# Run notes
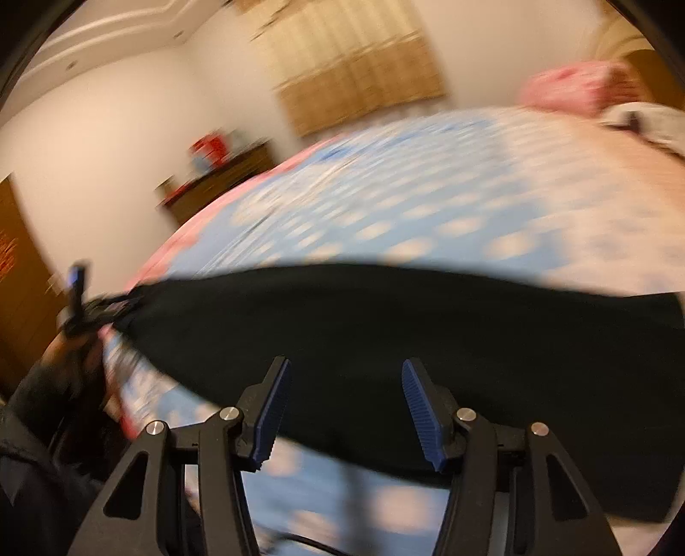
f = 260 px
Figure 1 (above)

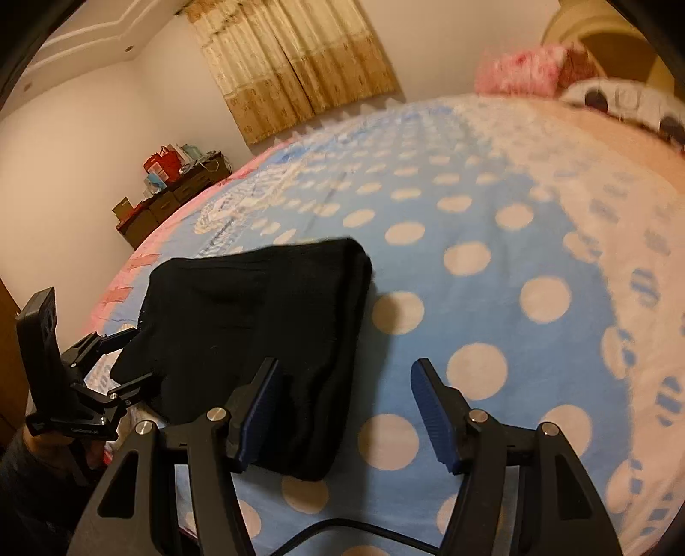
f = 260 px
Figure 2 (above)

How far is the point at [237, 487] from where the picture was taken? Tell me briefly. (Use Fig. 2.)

Somewhere near 12.6 centimetres.

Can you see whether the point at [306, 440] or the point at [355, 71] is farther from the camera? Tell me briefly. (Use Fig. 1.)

It's the point at [355, 71].

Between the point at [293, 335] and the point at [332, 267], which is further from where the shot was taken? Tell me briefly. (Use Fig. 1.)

The point at [332, 267], it's more distant.

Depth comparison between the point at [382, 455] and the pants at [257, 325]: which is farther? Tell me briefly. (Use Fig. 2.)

The pants at [257, 325] is the farther one.

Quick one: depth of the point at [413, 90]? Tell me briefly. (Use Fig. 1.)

I'd estimate 159.0 centimetres.

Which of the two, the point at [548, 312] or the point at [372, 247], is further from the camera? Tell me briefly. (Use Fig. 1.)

The point at [372, 247] sits farther back.

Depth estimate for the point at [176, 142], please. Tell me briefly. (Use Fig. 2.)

Estimated at 216.9 centimetres.

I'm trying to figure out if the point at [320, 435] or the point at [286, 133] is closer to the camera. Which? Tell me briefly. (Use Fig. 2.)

I'd say the point at [320, 435].

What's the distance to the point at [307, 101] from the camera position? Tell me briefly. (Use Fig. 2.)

176.9 centimetres.

